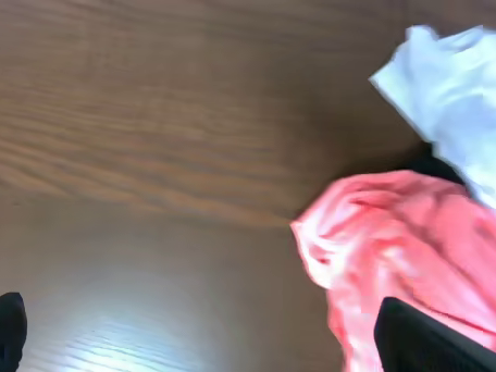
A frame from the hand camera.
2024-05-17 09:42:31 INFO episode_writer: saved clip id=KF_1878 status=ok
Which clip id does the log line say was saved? The saved clip id is KF_1878.
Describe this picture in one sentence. A crumpled pink cloth and a white cloth lie on the right side of a brown wooden surface, with dark gripper parts showing at the bottom corners.
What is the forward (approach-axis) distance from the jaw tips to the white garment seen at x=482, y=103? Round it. roughly 0.24 metres
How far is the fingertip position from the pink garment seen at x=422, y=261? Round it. roughly 0.23 metres
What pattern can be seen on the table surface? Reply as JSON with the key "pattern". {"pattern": "wood grain"}
